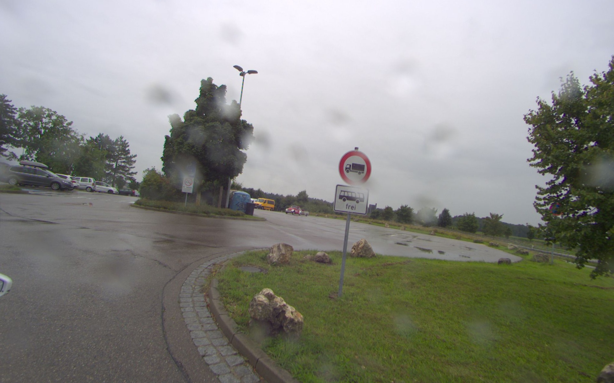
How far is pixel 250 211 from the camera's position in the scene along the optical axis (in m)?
22.4

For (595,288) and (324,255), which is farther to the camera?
(595,288)

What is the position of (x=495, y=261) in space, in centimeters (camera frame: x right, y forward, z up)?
(728, 1227, -231)

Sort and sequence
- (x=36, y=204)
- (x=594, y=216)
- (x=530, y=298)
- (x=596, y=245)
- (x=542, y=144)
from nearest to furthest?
1. (x=594, y=216)
2. (x=596, y=245)
3. (x=542, y=144)
4. (x=530, y=298)
5. (x=36, y=204)

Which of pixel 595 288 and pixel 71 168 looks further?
pixel 71 168

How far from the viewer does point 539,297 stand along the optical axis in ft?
24.3

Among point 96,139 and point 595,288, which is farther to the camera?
point 96,139

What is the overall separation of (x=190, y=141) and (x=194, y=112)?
2598mm

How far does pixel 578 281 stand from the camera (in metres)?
9.98

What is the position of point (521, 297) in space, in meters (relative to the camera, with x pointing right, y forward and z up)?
(4.82, 7.15, -2.14)

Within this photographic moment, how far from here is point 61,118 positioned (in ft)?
203

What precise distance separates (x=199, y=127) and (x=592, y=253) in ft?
55.8

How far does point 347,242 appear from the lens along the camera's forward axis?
13144 millimetres

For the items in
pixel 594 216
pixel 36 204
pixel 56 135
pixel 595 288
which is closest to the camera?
pixel 594 216

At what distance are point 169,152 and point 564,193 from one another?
27151 millimetres

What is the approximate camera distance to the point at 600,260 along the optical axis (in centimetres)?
565

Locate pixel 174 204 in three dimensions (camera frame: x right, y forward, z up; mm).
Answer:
(-7952, 18679, -242)

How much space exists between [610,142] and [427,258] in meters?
5.99

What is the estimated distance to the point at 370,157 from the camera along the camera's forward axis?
18.5ft

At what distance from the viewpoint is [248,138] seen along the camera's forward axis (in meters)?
19.0

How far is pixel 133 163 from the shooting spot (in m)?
70.8

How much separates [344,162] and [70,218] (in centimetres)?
982

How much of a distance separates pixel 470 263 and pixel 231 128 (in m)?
14.4
